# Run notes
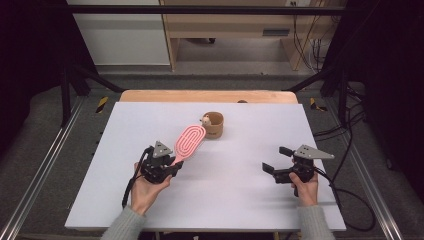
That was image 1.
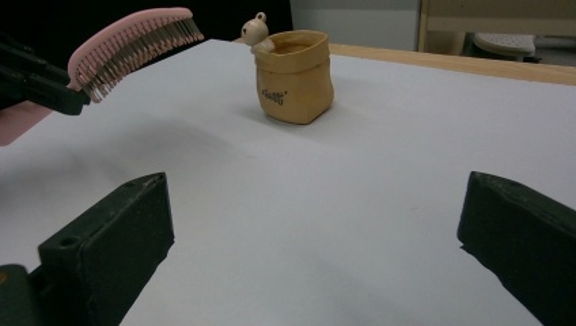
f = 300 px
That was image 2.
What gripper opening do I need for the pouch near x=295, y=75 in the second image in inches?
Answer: 2.9 inches
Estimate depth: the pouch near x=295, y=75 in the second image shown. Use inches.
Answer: 11.0 inches
